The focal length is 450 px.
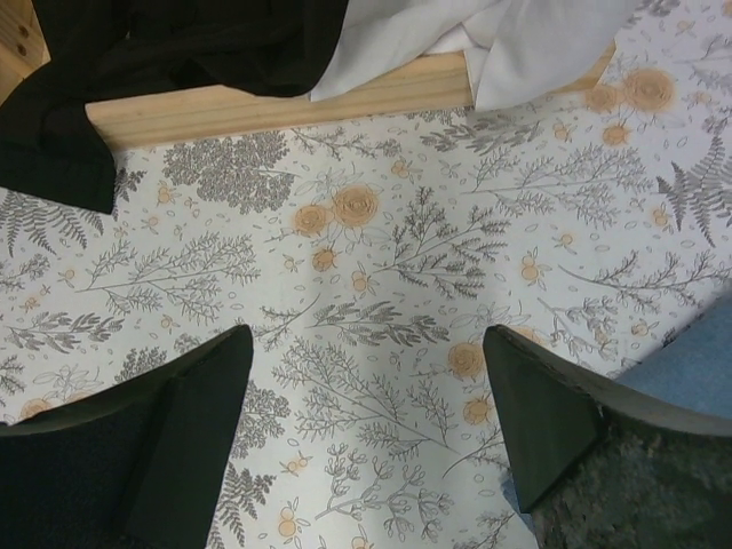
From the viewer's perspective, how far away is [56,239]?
410 mm

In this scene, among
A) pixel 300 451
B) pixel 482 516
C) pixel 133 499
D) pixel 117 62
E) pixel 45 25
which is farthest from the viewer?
pixel 45 25

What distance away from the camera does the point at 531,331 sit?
1.147 feet

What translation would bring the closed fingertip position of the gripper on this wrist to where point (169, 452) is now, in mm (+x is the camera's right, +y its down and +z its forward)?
(-39, 16, -61)

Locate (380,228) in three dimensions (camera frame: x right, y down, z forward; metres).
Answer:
(0.009, -0.044, 0.383)

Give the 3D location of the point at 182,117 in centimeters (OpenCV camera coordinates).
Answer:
(-16.3, -14.2, 38.7)

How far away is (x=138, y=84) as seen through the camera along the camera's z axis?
37.9cm

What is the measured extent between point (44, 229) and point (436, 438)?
40.0 cm

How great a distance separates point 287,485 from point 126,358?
0.17m

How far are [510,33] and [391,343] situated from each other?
0.767 feet

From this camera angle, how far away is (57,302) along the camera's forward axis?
0.39 m

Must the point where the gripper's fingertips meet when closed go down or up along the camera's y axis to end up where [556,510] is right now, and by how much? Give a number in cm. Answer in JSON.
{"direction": "down", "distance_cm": 3.0}

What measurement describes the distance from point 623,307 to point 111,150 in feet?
1.56

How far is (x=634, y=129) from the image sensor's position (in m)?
0.39

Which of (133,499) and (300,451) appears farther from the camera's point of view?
(300,451)

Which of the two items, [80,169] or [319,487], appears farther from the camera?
[80,169]

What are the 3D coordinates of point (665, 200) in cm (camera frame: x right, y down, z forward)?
(24.4, -6.5, 36.6)

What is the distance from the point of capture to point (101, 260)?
1.313 ft

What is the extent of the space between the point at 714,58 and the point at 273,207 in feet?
1.36

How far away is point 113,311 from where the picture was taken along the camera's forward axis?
1.267 ft

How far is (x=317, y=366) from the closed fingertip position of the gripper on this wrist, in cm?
21.9

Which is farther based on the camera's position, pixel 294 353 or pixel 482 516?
pixel 294 353

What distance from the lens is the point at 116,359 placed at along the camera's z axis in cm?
37.5

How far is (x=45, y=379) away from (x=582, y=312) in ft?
1.47

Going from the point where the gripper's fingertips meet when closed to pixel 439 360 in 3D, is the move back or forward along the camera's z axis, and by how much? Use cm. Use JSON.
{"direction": "forward", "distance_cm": 20.1}

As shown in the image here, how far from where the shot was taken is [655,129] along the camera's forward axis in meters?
0.38

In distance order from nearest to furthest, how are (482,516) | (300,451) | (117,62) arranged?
(482,516) → (300,451) → (117,62)
